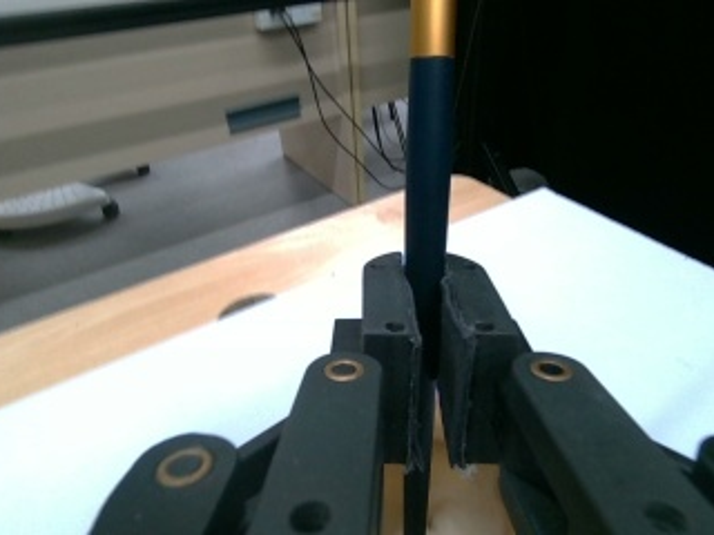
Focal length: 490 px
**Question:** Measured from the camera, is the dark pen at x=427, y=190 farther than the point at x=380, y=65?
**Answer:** no

